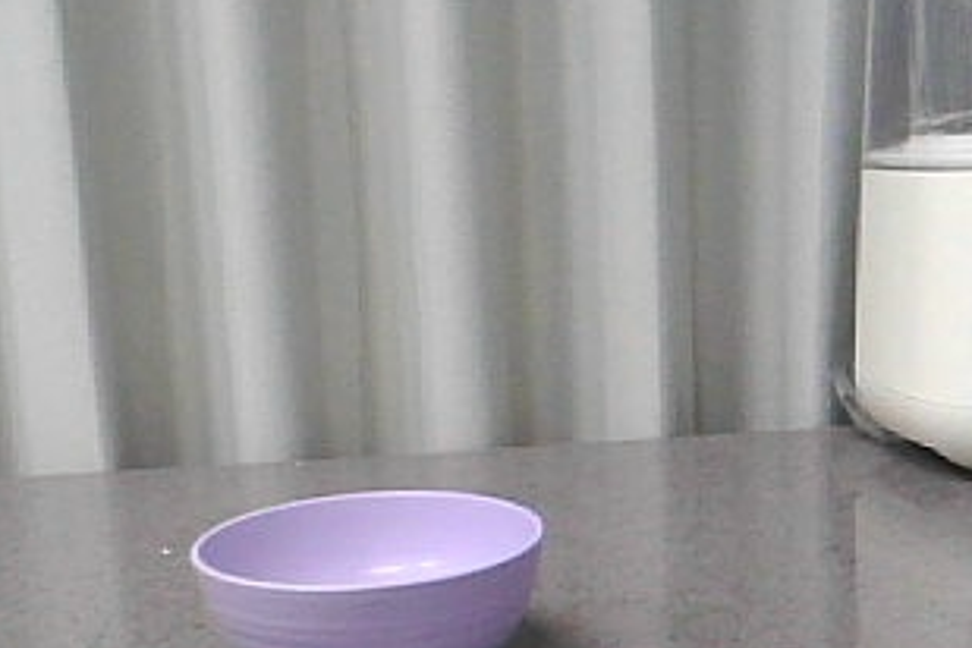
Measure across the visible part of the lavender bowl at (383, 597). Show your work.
True size ≈ 11.6 cm
Edge pixels: (206, 597), (530, 597)
Size in pixels = 530 − 206 = 324 px
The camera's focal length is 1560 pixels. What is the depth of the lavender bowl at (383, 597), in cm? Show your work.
Depth = focal length × true size ÷ size in pixels = 1560 × 11.6 ÷ 324 = 55.9 cm
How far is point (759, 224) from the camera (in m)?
1.010
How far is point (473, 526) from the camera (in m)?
0.635
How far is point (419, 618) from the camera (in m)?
0.534
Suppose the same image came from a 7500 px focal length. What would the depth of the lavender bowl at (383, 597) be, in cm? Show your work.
Depth = focal length × true size ÷ size in pixels = 7500 × 11.6 ÷ 324 = 268.5 cm
